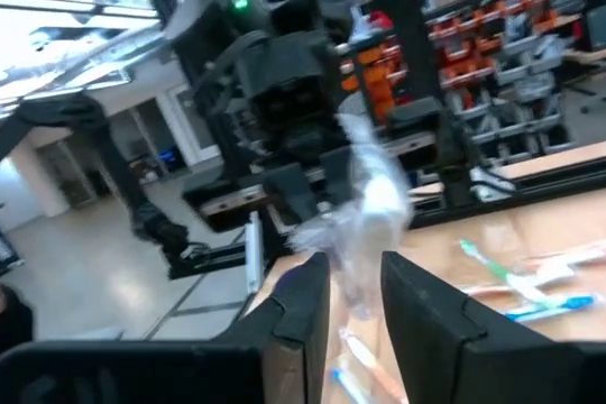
required TCP move to reach the green-accented toothbrush located at column 516, row 282 - right 221 millimetres / down 178 millimetres / forward 265 millimetres
